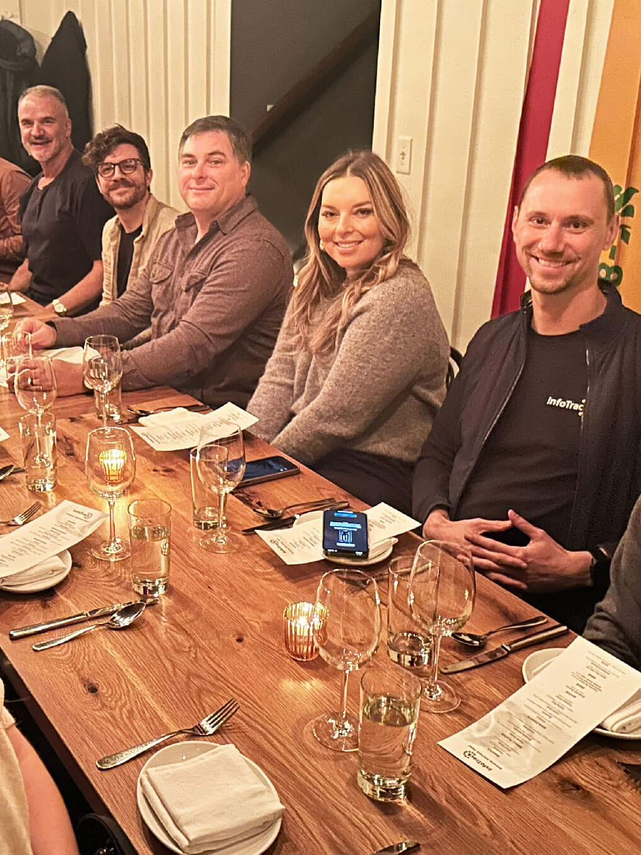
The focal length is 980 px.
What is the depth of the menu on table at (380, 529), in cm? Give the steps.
Opposite edges: (269, 546), (408, 516)
Physical span across the line of sight ≈ 26.1 cm
Span in pixels = sqrt((408 - 269)^2 + (546 - 516)^2) = 142 px
Distance = focal length * physical span / span in pixels = 980 * 26.1 / 142 = 180.1 cm
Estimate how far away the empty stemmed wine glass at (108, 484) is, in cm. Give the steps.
Opposite edges: (109, 426), (109, 560)
Physical span across the line of sight ≈ 24.7 cm
Span in pixels = 560 - 426 = 134 px
Distance = focal length * physical span / span in pixels = 980 * 24.7 / 134 = 180.6 cm
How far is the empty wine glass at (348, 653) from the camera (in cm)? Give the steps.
Opposite edges: (349, 568), (343, 751)
Physical span across the line of sight ≈ 25.9 cm
Span in pixels = sqrt((349 - 343)^2 + (751 - 568)^2) = 183 px
Distance = focal length * physical span / span in pixels = 980 * 25.9 / 183 = 138.7 cm
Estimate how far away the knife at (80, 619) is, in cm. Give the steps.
Opposite edges: (8, 635), (137, 602)
Physical span across the line of sight ≈ 21.5 cm
Span in pixels = sqrt((137 - 8)^2 + (635 - 602)^2) = 133 px
Distance = focal length * physical span / span in pixels = 980 * 21.5 / 133 = 158.4 cm
